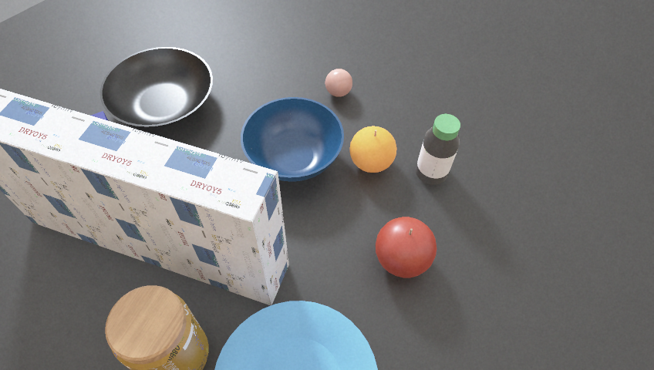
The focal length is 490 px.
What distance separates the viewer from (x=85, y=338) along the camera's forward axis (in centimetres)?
52.9

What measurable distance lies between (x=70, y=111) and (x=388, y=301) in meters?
0.378

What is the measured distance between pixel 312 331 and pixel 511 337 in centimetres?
21.6

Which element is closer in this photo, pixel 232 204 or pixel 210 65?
pixel 232 204

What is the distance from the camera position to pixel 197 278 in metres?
0.563

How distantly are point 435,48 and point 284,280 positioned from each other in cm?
45.5

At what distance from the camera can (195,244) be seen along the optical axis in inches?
18.76

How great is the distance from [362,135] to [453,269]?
7.72 inches

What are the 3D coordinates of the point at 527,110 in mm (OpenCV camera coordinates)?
(293, -108, 720)

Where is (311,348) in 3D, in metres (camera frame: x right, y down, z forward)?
(-0.017, 0.173, 0.523)

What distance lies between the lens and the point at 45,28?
0.805m

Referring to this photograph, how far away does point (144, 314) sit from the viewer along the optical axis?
17.02 inches

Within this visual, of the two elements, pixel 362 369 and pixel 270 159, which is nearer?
pixel 362 369

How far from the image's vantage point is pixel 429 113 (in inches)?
28.10

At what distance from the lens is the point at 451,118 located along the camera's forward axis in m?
0.581

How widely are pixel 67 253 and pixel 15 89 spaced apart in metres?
0.308

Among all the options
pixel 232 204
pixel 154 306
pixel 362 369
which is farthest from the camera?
pixel 362 369

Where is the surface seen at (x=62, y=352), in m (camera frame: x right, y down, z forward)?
(-0.279, 0.177, 0.521)

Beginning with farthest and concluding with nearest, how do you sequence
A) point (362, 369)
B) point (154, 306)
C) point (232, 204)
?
1. point (362, 369)
2. point (154, 306)
3. point (232, 204)

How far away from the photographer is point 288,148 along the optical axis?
67.0 cm

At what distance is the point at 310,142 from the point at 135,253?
26.4 cm

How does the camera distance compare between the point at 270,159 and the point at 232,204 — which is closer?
the point at 232,204

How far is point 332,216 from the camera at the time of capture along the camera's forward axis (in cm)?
61.7
